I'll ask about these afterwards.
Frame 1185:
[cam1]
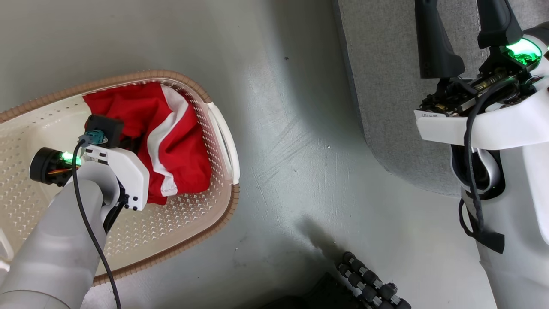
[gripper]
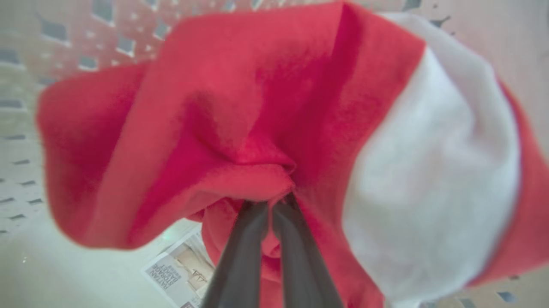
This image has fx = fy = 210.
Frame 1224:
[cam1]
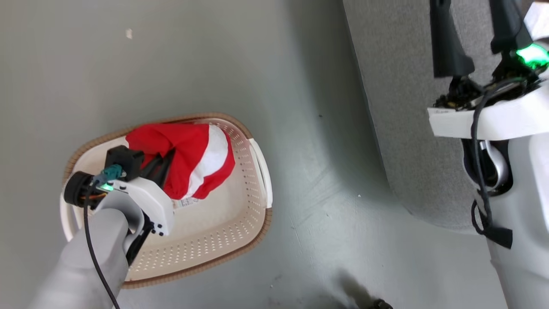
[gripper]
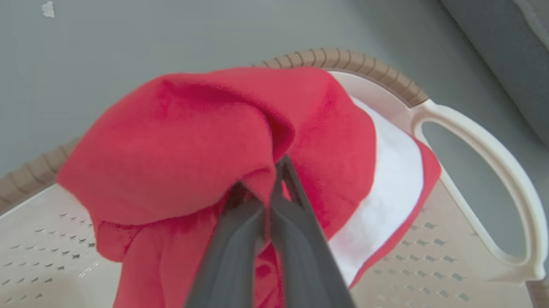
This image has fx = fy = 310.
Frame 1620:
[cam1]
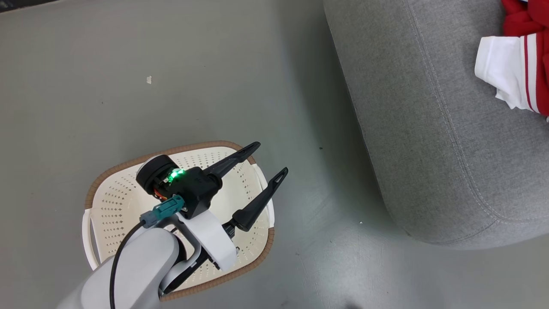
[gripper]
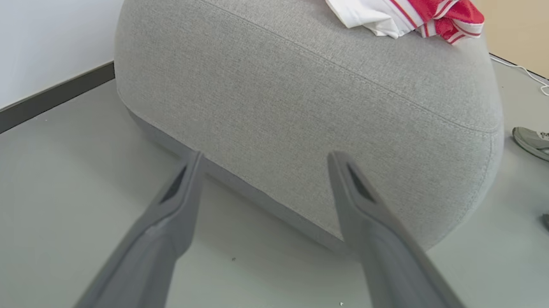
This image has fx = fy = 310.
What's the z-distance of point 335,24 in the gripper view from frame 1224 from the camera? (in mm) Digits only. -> 338
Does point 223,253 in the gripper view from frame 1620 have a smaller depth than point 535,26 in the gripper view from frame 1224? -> No
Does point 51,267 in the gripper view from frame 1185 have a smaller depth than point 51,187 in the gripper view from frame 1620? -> Yes
